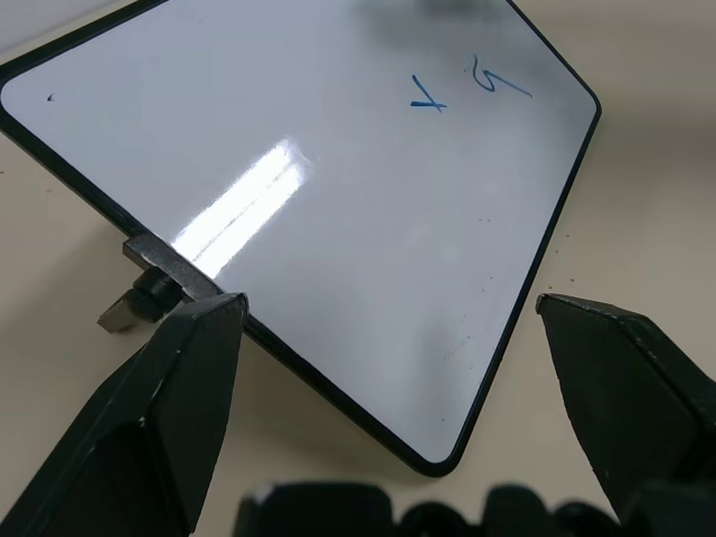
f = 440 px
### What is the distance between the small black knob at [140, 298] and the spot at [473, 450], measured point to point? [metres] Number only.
0.126

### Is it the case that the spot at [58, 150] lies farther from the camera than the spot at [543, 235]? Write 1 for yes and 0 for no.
0

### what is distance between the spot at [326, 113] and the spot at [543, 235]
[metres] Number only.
0.119

